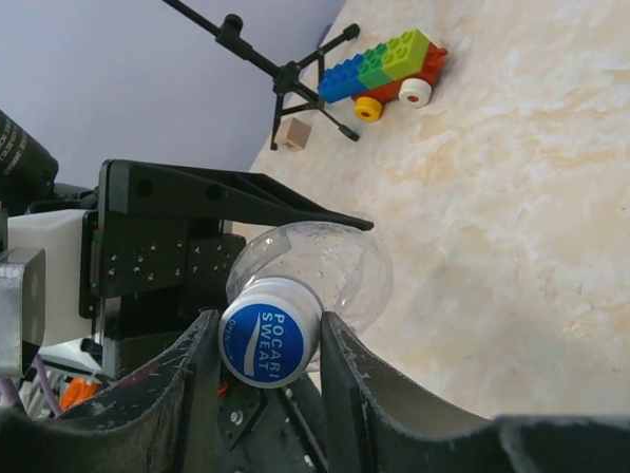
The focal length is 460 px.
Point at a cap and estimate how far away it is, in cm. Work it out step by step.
Pixel: (273, 314)
Edge pixels: (261, 387), (276, 278)
Apparent size = √((276 - 261)² + (387 - 278)²) = 110 px
Real size ≈ 3.4 cm
Distance from the camera = focal length × real size / apparent size = 460 × 3.4 / 110 = 14.2 cm
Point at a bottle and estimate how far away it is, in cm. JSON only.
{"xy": [311, 268], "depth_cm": 18.9}
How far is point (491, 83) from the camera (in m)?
0.363
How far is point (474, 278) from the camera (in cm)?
30.9
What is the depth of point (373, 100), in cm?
46.0
